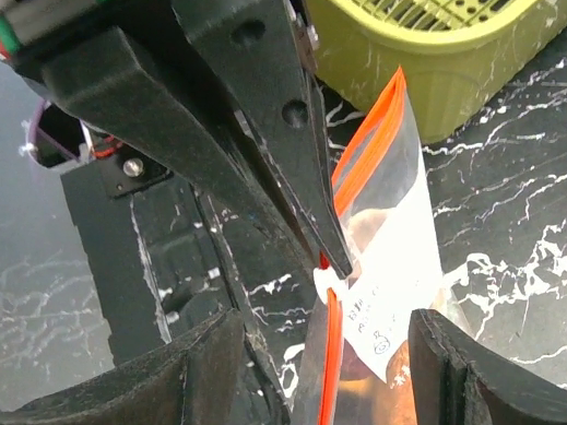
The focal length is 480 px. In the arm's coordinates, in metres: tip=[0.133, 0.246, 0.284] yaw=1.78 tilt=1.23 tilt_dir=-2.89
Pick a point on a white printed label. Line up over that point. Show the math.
White printed label: pixel (370, 322)
Going straight down, the gripper lands at: (333, 333)
Gap right in the image ≈ 0.013 m
Gap up in the image ≈ 0.008 m
Image right, in the arm's axes = (cos(yaw), sin(yaw)) = (cos(1.78), sin(1.78)) = (-0.208, 0.978)
Image up, in the arm's axes = (-sin(yaw), cos(yaw)) = (-0.978, -0.208)
Move = gap right * image right + gap up * image up = 0.013 * (-0.208, 0.978) + 0.008 * (-0.978, -0.208) = (-0.011, 0.011) m
Target = tip + move = (0.133, 0.246) + (-0.011, 0.011) = (0.122, 0.257) m
Length of the move = sqrt((-0.011)^2 + 0.011^2) = 0.016 m
Already lined up (within 0.02 m)? 0.016 < 0.02, so yes
